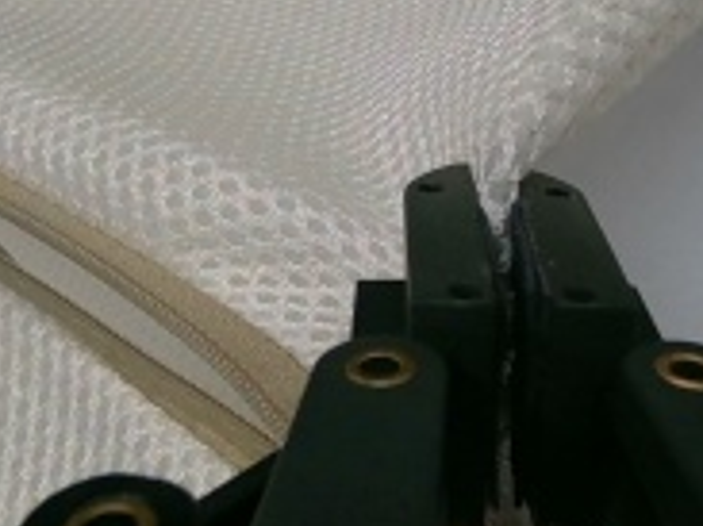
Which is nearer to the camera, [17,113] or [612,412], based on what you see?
[612,412]

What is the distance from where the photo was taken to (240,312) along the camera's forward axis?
0.125 m

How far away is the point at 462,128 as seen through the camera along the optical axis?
148mm

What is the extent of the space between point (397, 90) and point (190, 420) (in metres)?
0.087

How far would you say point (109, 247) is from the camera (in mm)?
149

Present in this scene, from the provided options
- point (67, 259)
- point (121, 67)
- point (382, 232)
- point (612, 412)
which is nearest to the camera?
point (612, 412)

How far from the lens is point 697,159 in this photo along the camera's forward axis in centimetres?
18.3

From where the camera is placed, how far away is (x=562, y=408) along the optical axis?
77 millimetres

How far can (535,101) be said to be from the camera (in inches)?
5.41

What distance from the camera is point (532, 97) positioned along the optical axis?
5.45 inches

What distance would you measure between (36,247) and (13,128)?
0.025 m

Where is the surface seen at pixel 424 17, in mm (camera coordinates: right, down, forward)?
(18, -60, 200)

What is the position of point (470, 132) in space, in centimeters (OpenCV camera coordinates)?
(2.1, -2.3, 14.4)

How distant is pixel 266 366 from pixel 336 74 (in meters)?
0.100

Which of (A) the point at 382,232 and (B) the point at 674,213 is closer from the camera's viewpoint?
(A) the point at 382,232

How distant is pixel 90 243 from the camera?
0.497 ft

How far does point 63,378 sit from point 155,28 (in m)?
0.104

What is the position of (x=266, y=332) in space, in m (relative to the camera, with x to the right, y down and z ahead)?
(-0.012, 0.010, 0.120)

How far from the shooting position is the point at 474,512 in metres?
0.082

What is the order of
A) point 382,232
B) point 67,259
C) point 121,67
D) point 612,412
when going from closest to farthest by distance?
point 612,412 → point 382,232 → point 67,259 → point 121,67

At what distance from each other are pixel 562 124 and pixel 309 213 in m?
0.047

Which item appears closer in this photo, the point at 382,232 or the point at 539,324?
the point at 539,324
